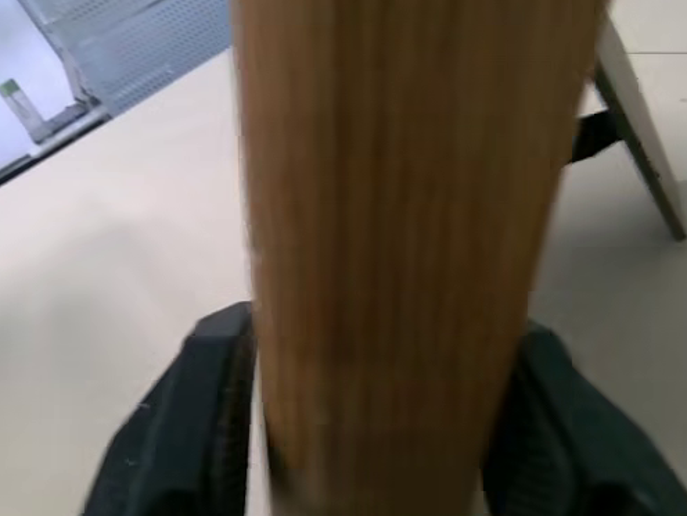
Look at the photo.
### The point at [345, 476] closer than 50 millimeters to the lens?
No

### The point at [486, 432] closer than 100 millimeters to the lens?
Yes

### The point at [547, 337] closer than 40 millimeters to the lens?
No

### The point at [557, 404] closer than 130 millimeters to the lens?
Yes

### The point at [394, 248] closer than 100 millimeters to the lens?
Yes

